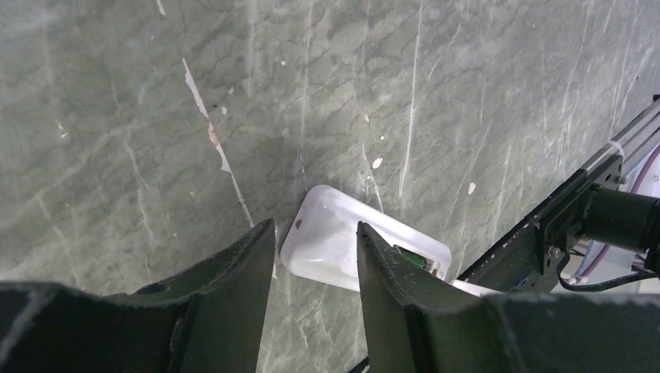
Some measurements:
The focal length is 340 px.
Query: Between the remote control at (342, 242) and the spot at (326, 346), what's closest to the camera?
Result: the remote control at (342, 242)
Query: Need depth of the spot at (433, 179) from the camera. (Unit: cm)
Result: ~23.9 cm
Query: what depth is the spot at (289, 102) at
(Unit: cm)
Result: ~16.4 cm
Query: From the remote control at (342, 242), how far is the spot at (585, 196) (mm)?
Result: ~345 mm
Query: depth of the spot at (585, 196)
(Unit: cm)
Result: ~37.3 cm
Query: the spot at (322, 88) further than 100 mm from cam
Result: yes
